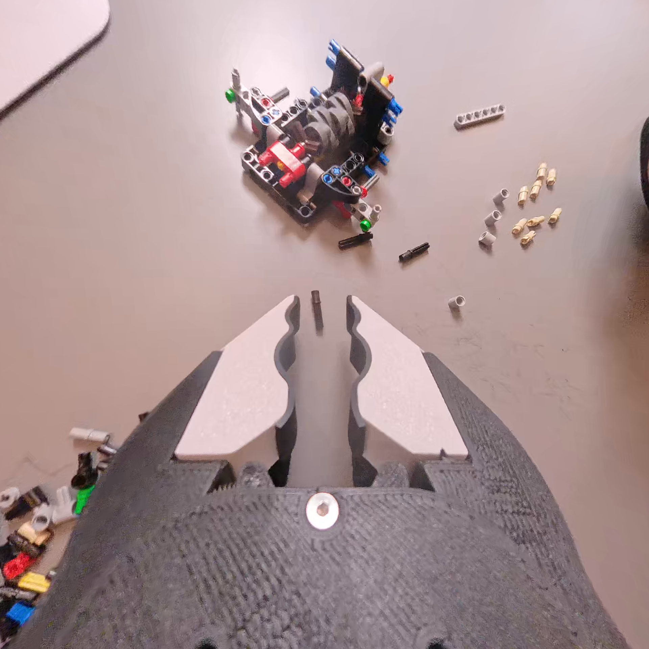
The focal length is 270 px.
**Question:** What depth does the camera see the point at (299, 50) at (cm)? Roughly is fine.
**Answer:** around 19 cm

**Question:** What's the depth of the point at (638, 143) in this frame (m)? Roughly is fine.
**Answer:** around 0.24 m

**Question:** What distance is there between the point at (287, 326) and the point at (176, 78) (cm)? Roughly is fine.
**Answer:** around 19 cm

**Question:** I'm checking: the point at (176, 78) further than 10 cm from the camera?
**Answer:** yes

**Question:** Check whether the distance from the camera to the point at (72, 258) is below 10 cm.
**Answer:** no

